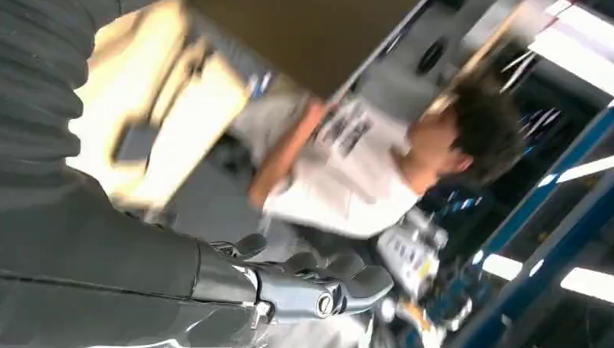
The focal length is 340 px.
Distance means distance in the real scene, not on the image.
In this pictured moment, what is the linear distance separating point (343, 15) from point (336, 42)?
0.091 ft

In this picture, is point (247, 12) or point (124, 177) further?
point (124, 177)

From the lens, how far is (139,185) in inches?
21.44

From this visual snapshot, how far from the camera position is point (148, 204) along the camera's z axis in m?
0.603

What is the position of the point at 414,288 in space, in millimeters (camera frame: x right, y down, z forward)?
(603, 642, 1864)

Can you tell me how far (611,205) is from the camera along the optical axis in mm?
3456

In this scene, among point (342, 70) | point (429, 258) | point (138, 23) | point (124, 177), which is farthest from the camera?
point (429, 258)

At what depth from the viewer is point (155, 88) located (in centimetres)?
44.5

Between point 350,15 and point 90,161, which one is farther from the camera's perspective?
point 90,161

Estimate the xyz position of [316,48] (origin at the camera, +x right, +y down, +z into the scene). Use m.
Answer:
(0.008, -0.103, 0.274)

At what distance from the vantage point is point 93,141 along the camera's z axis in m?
0.426

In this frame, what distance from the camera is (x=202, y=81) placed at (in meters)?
0.502

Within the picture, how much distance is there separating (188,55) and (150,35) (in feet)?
0.210

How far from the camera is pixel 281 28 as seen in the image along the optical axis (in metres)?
0.299

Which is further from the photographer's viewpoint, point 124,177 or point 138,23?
point 124,177

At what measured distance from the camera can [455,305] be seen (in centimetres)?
190.3

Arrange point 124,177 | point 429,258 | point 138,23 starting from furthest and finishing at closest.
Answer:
point 429,258 → point 124,177 → point 138,23

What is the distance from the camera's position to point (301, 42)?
0.284m

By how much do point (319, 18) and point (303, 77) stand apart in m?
0.061

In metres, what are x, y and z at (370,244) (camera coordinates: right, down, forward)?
(0.386, 0.428, 2.026)

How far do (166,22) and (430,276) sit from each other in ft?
6.182

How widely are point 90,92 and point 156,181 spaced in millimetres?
220
